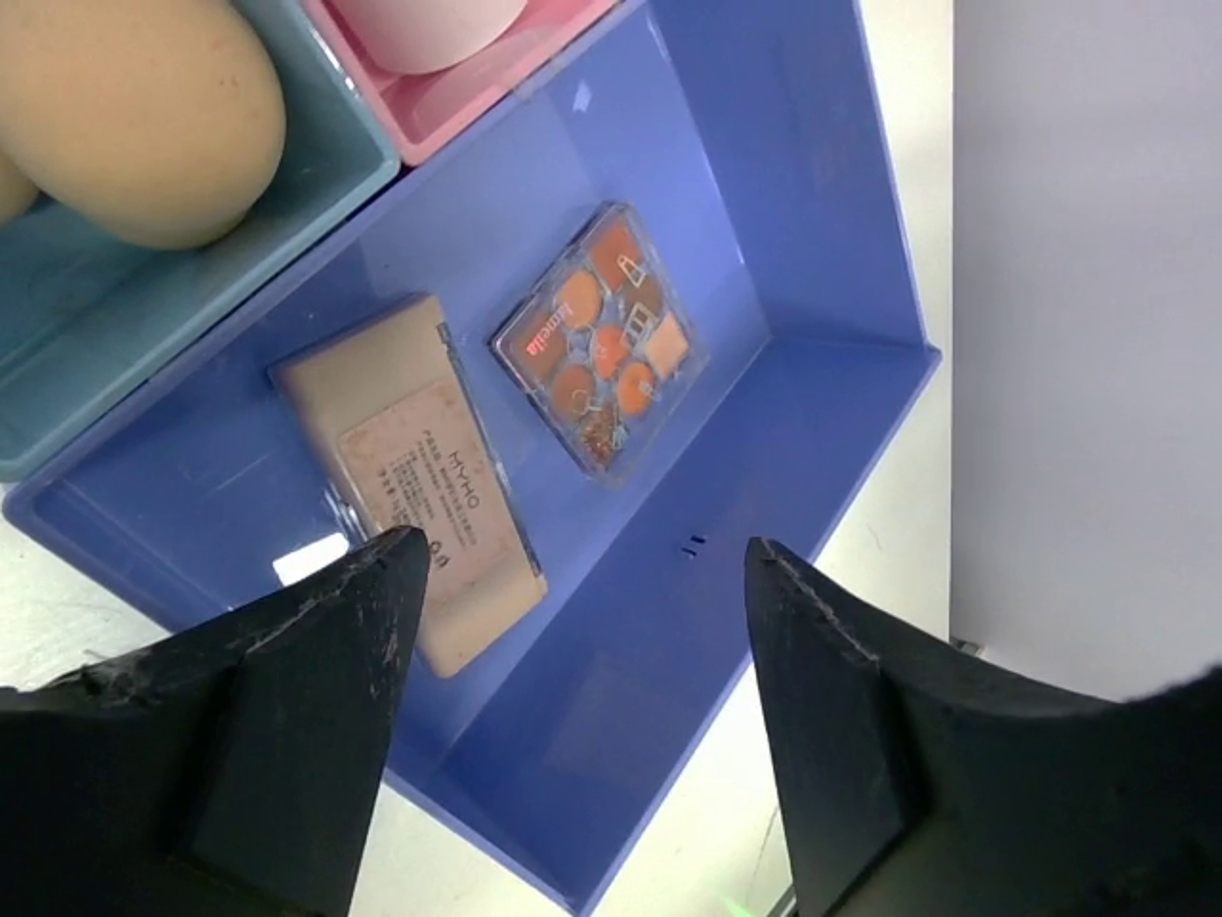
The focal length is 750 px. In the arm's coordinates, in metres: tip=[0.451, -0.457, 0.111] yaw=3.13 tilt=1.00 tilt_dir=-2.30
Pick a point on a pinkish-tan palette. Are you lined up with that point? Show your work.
Pinkish-tan palette: pixel (413, 488)
Going straight down, the gripper lands at: (399, 492)
Offset right in the picture ≈ 0.005 m
Offset up in the picture ≈ 0.000 m
Picture right, in the arm's axes = (cos(yaw), sin(yaw)) = (cos(3.13), sin(3.13)) = (-1.000, 0.012)
Picture up, in the arm's axes = (-sin(yaw), cos(yaw)) = (-0.012, -1.000)
Move = offset right · picture right + offset up · picture up = 0.005 · (-1.000, 0.012) + 0.000 · (-0.012, -1.000) = (-0.005, 0.000) m
Goal = tip + move = (0.451, -0.457) + (-0.005, 0.000) = (0.446, -0.457) m
Length of the move = √((-0.005)² + 0.000²) = 0.005 m
Lined up (within 0.02 m)? 0.005 < 0.02, so yes
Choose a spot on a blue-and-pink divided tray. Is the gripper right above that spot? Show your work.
Blue-and-pink divided tray: pixel (842, 230)
Going straight down, the gripper lands at: (399, 492)
Offset right in the picture ≈ 0.153 m
Offset up in the picture ≈ 0.076 m
Picture right, in the arm's axes = (cos(yaw), sin(yaw)) = (cos(3.13), sin(3.13)) = (-1.000, 0.012)
Picture up, in the arm's axes = (-sin(yaw), cos(yaw)) = (-0.012, -1.000)
Move = offset right · picture right + offset up · picture up = 0.153 · (-1.000, 0.012) + 0.076 · (-0.012, -1.000) = (-0.154, -0.074) m
Goal = tip + move = (0.451, -0.457) + (-0.154, -0.074) = (0.297, -0.531) m
Length of the move = √((-0.154)² + (-0.074)²) = 0.171 m
Lined up (within 0.02 m)? 0.171 ≥ 0.02, so no
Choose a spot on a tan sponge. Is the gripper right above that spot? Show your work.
Tan sponge: pixel (136, 106)
Going straight down, the gripper lands at: (399, 492)
Offset right in the picture ≈ -0.066 m
Offset up in the picture ≈ 0.073 m
Picture right, in the arm's axes = (cos(yaw), sin(yaw)) = (cos(3.13), sin(3.13)) = (-1.000, 0.012)
Picture up, in the arm's axes = (-sin(yaw), cos(yaw)) = (-0.012, -1.000)
Move = offset right · picture right + offset up · picture up = -0.066 · (-1.000, 0.012) + 0.073 · (-0.012, -1.000) = (0.065, -0.074) m
Goal = tip + move = (0.451, -0.457) + (0.065, -0.074) = (0.516, -0.531) m
Length of the move = √(0.065² + (-0.074)²) = 0.098 m
Lined up (within 0.02 m)? 0.098 ≥ 0.02, so no
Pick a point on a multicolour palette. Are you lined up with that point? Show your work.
Multicolour palette: pixel (604, 342)
Going straight down, the gripper lands at: (399, 492)
Offset right in the picture ≈ 0.080 m
Offset up in the picture ≈ 0.037 m
Picture right, in the arm's axes = (cos(yaw), sin(yaw)) = (cos(3.13), sin(3.13)) = (-1.000, 0.012)
Picture up, in the arm's axes = (-sin(yaw), cos(yaw)) = (-0.012, -1.000)
Move = offset right · picture right + offset up · picture up = 0.080 · (-1.000, 0.012) + 0.037 · (-0.012, -1.000) = (-0.080, -0.036) m
Goal = tip + move = (0.451, -0.457) + (-0.080, -0.036) = (0.371, -0.493) m
Length of the move = √((-0.080)² + (-0.036)²) = 0.088 m
Lined up (within 0.02 m)? 0.088 ≥ 0.02, so no
